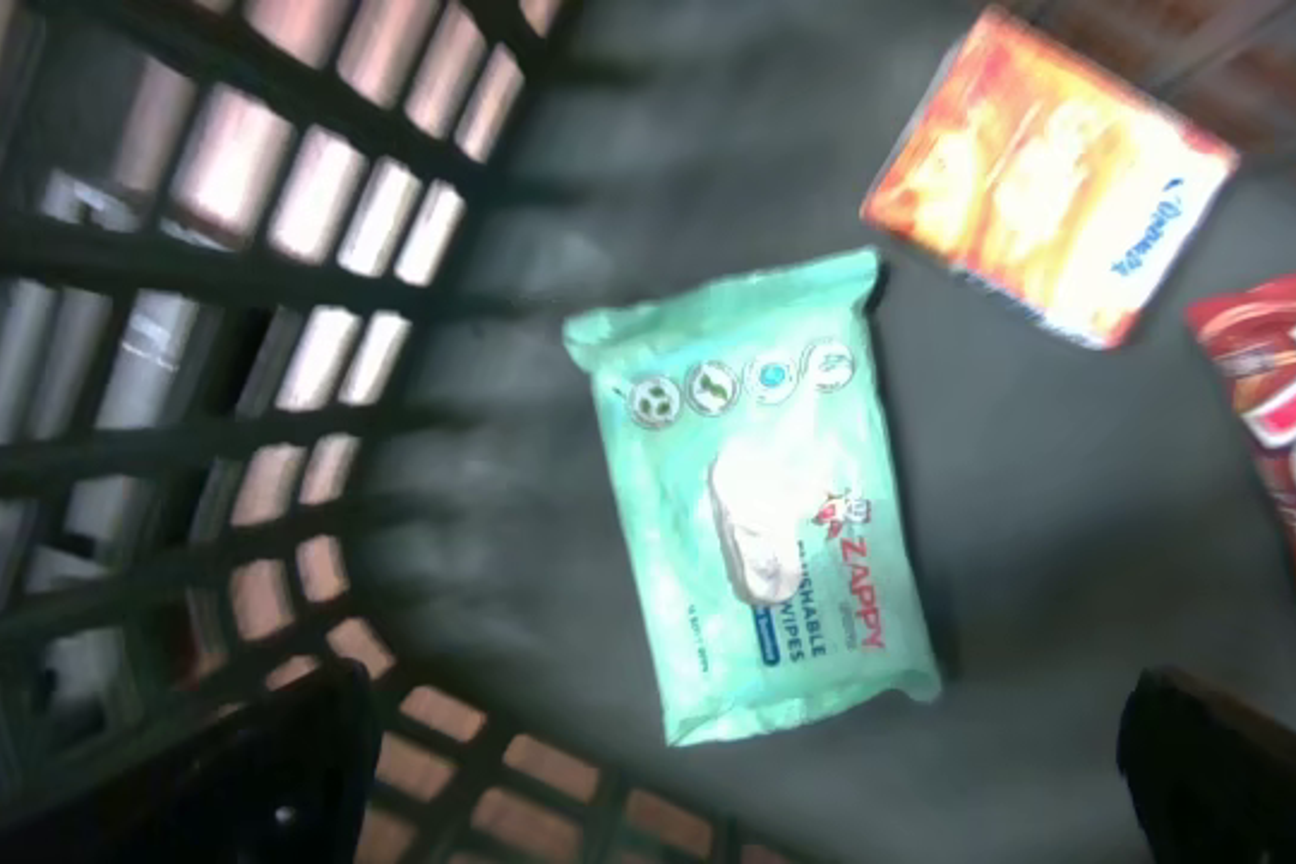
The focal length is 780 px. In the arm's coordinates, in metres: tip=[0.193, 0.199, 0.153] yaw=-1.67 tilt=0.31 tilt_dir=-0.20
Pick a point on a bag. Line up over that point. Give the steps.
Bag: pixel (728, 368)
Spot straight below the gripper: (724, 499)
Offset right in the picture ≈ 0.001 m
Offset up in the picture ≈ 0.034 m
Picture right, in the arm's axes = (cos(yaw), sin(yaw)) = (cos(-1.67), sin(-1.67)) = (-0.099, -0.995)
Picture up, in the arm's axes = (-sin(yaw), cos(yaw)) = (0.995, -0.099)
Move = offset right * picture right + offset up * picture up = 0.001 * (-0.099, -0.995) + 0.034 * (0.995, -0.099) = (0.034, -0.004) m
Target = tip + move = (0.193, 0.199) + (0.034, -0.004) = (0.227, 0.195) m
Length of the move = sqrt(0.034^2 + (-0.004)^2) = 0.034 m
Lined up before the move (within 0.02 m)? 0.034 >= 0.02, so no
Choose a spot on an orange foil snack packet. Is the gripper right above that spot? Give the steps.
Orange foil snack packet: pixel (1050, 181)
Spot straight below the gripper: (724, 499)
Offset right in the picture ≈ 0.077 m
Offset up in the picture ≈ 0.081 m
Picture right, in the arm's axes = (cos(yaw), sin(yaw)) = (cos(-1.67), sin(-1.67)) = (-0.099, -0.995)
Picture up, in the arm's axes = (-sin(yaw), cos(yaw)) = (0.995, -0.099)
Move = offset right * picture right + offset up * picture up = 0.077 * (-0.099, -0.995) + 0.081 * (0.995, -0.099) = (0.073, -0.085) m
Target = tip + move = (0.193, 0.199) + (0.073, -0.085) = (0.266, 0.114) m
Length of the move = sqrt(0.073^2 + (-0.085)^2) = 0.112 m
Lined up (within 0.02 m)? 0.112 >= 0.02, so no
